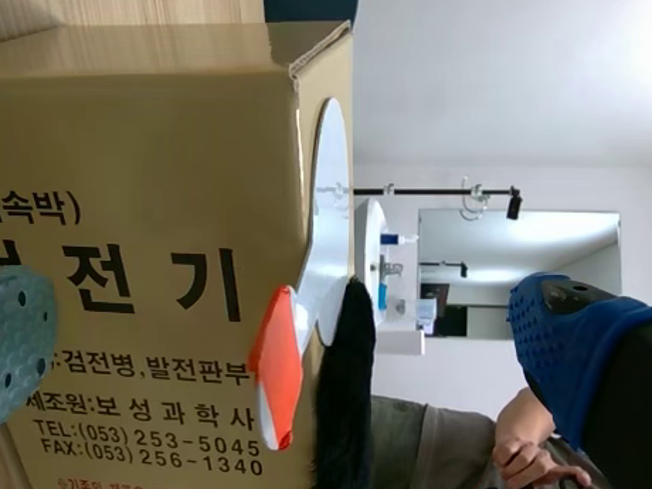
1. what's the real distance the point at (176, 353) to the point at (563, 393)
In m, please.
0.097 meters
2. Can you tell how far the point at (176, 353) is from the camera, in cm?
14.7 centimeters
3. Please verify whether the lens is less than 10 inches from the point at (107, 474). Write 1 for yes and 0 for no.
1
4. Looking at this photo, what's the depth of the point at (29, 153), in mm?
126 millimeters
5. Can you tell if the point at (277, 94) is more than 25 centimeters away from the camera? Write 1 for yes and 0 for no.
0
